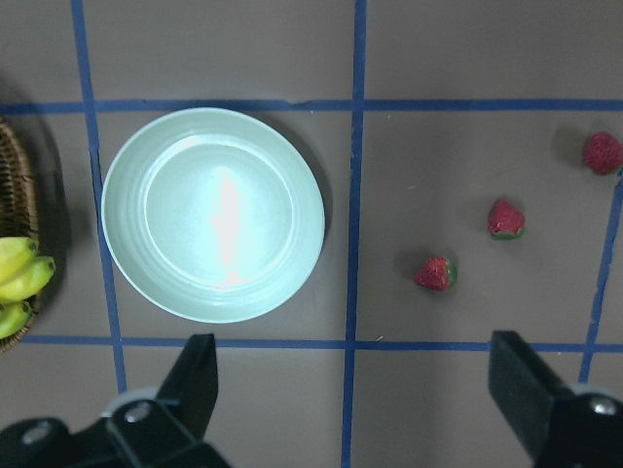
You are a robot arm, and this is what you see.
(1) How far is the small red strawberry @ [438, 275] in front of your fingers, counting only the direction they point (inches)?
Solution: 9.8 inches
(2) How far laterally do the gripper fingers have to travel to be aligned with the plate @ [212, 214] (inches)?
Solution: Left by 4.6 inches
(3) How far into the scene is the plate, counting from the camera (inches)?
Solution: 16.7 inches
(4) left or right for the small red strawberry @ [438, 275]
Solution: Right
